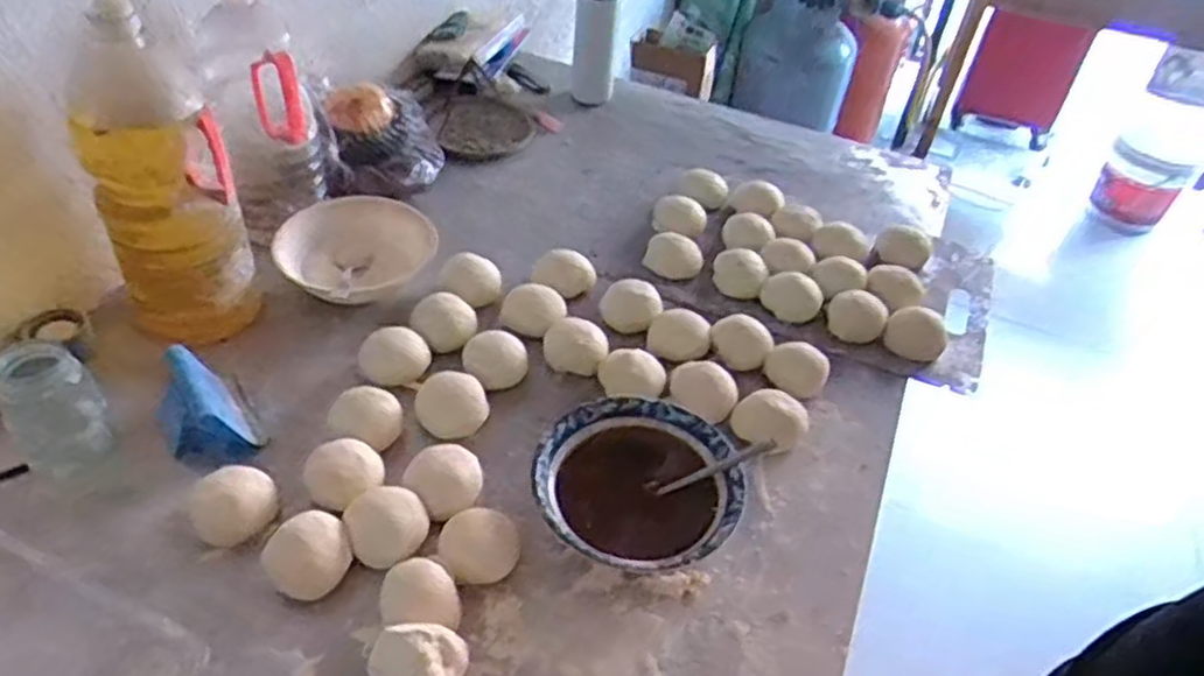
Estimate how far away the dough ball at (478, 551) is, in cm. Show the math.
Edge pixels: (437, 545), (520, 545)
Real size: about 6.8 cm
Size in the image = 520 - 437 = 83 px
Focal length: about 830 px
Distance = focal length * real size / size in the image = 830 * 6.8 / 83 = 68.0 cm
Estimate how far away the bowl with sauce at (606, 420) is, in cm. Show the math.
Edge pixels: (531, 484), (747, 484)
Real size: about 18.7 cm
Size in the image = 747 - 531 = 216 px
Distance = focal length * real size / size in the image = 830 * 18.7 / 216 = 71.9 cm
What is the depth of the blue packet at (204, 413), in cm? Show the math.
Edge pixels: (185, 346), (186, 464)
Real size: about 10.6 cm
Size in the image = sqrt((186 - 185)^2 + (464 - 346)^2) = 118 px
Distance = focal length * real size / size in the image = 830 * 10.6 / 118 = 74.6 cm
